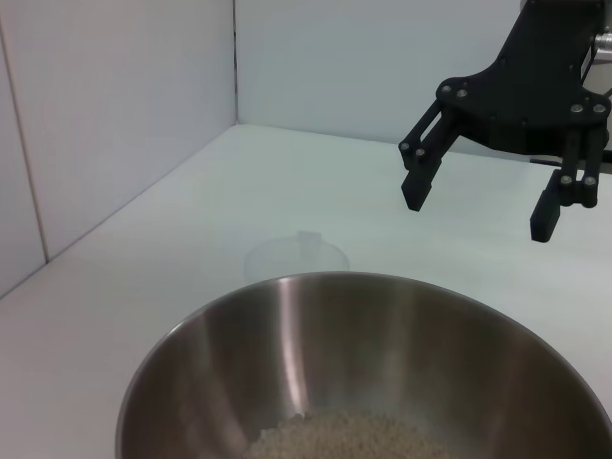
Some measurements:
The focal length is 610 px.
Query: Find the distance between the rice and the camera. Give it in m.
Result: approximately 0.366 metres
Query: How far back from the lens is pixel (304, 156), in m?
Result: approximately 0.763 metres
